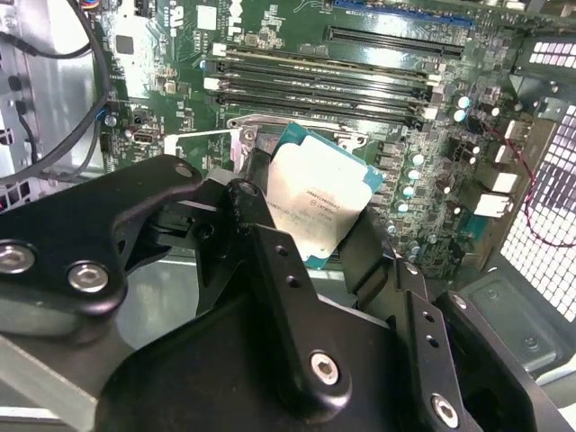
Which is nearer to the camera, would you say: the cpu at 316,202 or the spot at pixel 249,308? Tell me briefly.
The spot at pixel 249,308.
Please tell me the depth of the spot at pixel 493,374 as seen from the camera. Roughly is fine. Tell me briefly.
0.09 m or so.
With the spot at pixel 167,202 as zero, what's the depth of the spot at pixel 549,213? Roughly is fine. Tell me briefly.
0.13 m behind.
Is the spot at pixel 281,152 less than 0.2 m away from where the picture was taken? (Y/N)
Y
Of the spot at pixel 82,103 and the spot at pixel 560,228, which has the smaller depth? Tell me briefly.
It's the spot at pixel 560,228.
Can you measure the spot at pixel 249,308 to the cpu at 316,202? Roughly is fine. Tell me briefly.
Best guess: 0.07 m.
